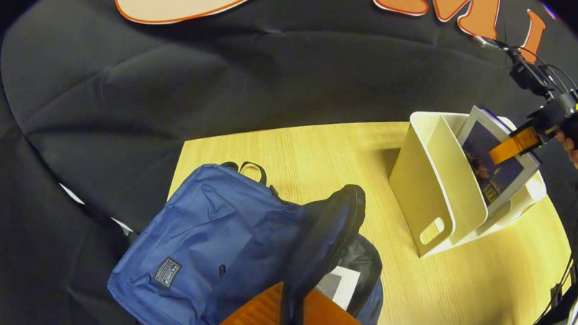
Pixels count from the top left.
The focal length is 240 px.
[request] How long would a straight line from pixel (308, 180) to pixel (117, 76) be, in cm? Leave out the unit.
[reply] 50.0
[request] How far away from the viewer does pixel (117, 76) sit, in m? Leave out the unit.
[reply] 0.344
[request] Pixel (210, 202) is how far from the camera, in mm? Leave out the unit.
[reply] 348
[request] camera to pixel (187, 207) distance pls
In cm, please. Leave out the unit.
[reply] 33.5
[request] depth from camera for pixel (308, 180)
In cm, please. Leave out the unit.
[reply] 51.9
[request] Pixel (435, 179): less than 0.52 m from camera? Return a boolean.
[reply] true
